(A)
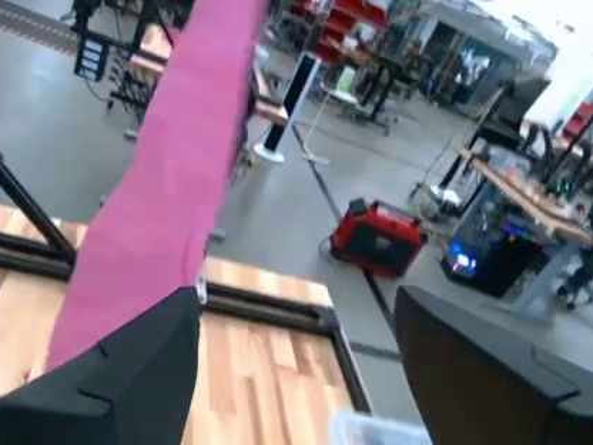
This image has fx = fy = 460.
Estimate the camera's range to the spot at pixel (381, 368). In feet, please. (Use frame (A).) 7.4 feet
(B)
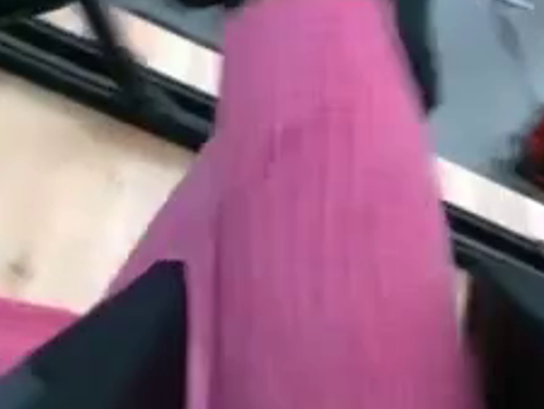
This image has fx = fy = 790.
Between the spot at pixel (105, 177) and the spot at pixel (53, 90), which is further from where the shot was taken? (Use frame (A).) the spot at pixel (53, 90)
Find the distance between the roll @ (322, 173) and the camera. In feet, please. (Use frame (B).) 0.3 feet
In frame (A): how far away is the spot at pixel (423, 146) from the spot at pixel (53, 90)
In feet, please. 13.2 feet
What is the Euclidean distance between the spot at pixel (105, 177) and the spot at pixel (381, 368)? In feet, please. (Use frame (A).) 6.0 feet
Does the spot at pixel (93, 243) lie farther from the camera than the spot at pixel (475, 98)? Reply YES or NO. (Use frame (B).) NO
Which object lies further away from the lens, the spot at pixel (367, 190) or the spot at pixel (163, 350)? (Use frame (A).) the spot at pixel (367, 190)
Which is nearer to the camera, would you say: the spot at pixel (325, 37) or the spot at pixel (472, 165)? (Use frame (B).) the spot at pixel (325, 37)
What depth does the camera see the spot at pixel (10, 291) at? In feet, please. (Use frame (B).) 1.8 feet
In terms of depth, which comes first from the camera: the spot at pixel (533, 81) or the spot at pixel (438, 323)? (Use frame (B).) the spot at pixel (438, 323)
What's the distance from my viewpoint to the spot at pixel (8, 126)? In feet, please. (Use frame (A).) 8.6 feet
